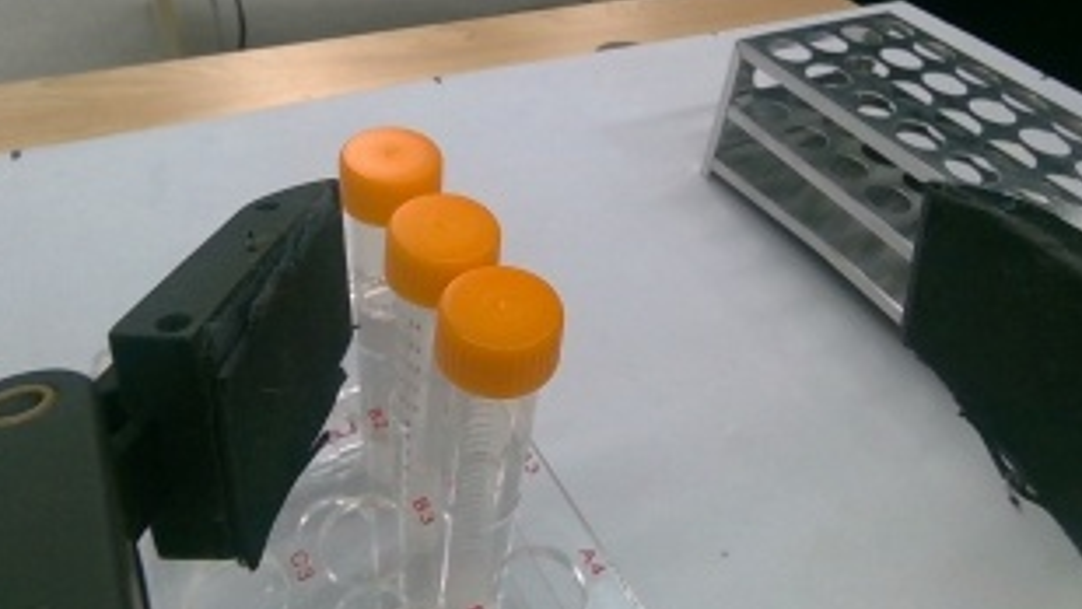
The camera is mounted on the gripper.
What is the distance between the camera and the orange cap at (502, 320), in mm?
Close to 121 mm.
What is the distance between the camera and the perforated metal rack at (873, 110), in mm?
Close to 304 mm.
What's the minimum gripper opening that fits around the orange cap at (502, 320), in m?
0.019 m or so.
